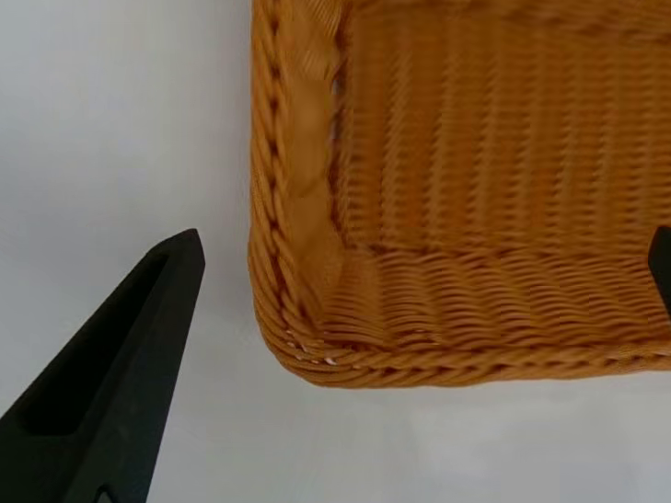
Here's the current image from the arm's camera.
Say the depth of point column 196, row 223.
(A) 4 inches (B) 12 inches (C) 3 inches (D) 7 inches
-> (B) 12 inches
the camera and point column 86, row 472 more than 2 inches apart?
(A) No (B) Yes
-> (B) Yes
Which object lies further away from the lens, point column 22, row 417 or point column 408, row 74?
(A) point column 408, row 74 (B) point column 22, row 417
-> (A) point column 408, row 74
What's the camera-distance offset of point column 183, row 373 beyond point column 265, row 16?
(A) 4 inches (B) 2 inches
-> (A) 4 inches
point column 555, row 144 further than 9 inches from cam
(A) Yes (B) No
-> (A) Yes
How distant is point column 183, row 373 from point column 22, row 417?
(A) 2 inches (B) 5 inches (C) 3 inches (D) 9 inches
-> (D) 9 inches
